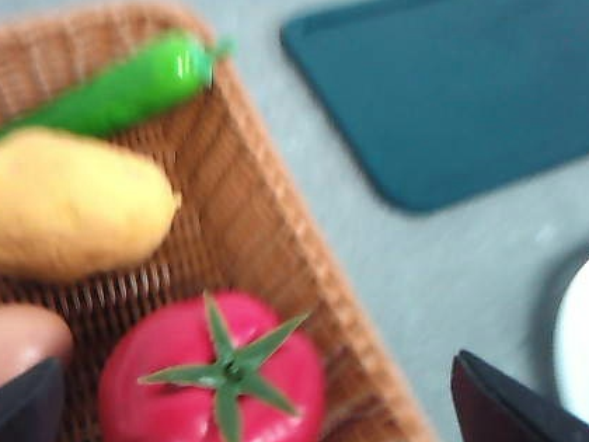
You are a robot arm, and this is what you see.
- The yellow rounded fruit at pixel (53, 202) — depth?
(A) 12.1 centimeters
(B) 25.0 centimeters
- (B) 25.0 centimeters
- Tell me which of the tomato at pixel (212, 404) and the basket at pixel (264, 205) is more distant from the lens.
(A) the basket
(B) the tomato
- (A) the basket
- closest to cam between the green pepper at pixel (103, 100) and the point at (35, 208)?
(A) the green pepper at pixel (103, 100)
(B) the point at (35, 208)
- (B) the point at (35, 208)
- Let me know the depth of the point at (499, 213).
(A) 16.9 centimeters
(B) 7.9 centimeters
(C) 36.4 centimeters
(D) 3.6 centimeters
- (C) 36.4 centimeters
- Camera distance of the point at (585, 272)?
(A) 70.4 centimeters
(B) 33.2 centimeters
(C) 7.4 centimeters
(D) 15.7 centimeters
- (B) 33.2 centimeters
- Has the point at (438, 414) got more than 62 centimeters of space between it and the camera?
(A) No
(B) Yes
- (A) No
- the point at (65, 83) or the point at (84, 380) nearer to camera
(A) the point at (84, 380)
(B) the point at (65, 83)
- (A) the point at (84, 380)
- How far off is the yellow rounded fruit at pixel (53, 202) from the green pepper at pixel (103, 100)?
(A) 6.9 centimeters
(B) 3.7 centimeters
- (A) 6.9 centimeters
